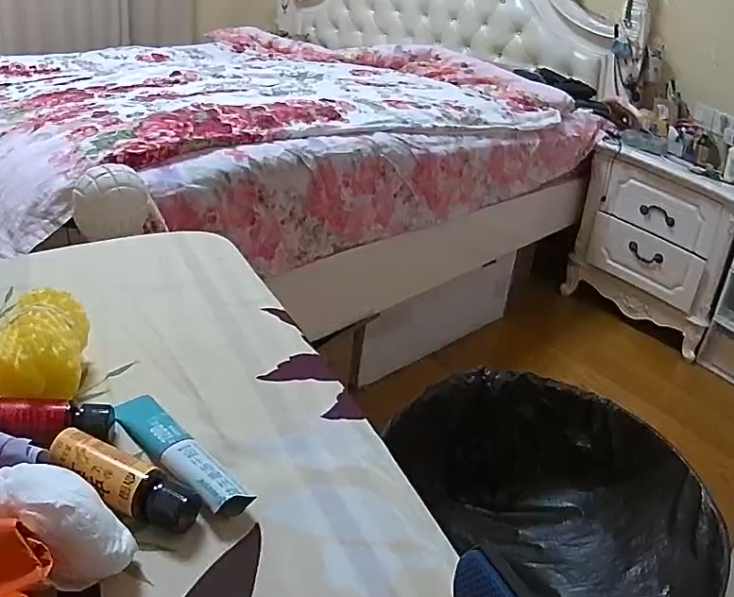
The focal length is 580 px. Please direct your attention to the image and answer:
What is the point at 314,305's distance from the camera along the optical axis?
1.022m

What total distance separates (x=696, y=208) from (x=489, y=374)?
149.3 cm

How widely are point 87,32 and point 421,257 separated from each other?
8.025 ft

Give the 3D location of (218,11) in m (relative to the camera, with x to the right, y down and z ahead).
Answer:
(-0.779, -1.764, 3.163)

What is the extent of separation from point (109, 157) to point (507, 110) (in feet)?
3.563

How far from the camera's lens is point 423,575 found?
218 mm

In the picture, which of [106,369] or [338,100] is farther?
[338,100]

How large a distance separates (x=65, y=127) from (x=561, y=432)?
0.794 meters

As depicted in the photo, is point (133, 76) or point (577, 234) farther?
point (577, 234)

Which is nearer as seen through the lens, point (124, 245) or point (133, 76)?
point (124, 245)

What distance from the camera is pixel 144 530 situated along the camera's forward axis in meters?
0.208

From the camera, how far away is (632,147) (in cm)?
170.3

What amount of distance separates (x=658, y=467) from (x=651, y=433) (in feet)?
0.091

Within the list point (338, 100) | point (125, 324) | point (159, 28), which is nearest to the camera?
point (125, 324)

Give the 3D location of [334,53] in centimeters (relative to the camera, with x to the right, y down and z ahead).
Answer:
(-7.8, -95.4, 213.9)

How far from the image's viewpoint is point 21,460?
0.191 meters

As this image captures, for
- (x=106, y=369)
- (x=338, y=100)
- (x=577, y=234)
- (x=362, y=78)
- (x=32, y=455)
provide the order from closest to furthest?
1. (x=32, y=455)
2. (x=106, y=369)
3. (x=338, y=100)
4. (x=362, y=78)
5. (x=577, y=234)

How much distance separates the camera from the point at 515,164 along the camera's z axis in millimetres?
1388

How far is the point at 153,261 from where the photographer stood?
0.426 metres

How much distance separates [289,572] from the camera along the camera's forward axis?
0.206 meters

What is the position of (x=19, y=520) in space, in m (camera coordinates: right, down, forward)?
(-0.107, 0.068, 0.148)

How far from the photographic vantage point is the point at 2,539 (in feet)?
0.469

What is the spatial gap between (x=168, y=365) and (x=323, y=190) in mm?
647
